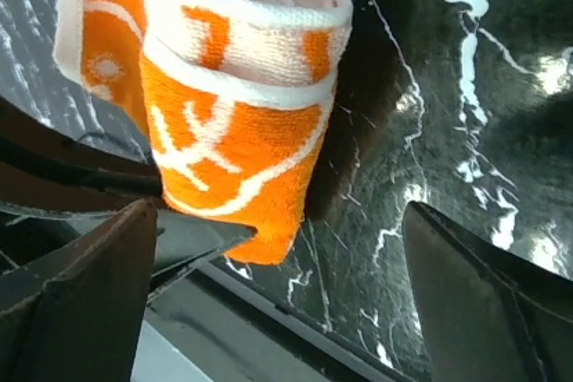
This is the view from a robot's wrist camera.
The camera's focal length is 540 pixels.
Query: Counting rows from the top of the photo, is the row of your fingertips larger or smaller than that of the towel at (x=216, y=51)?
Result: The row number is larger for the fingertips.
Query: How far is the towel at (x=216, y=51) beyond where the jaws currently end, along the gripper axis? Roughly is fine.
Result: That'd be 3 cm.
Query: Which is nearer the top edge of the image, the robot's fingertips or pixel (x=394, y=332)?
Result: The robot's fingertips are nearer the top of the image than pixel (x=394, y=332).
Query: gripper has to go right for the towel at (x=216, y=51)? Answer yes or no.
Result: No
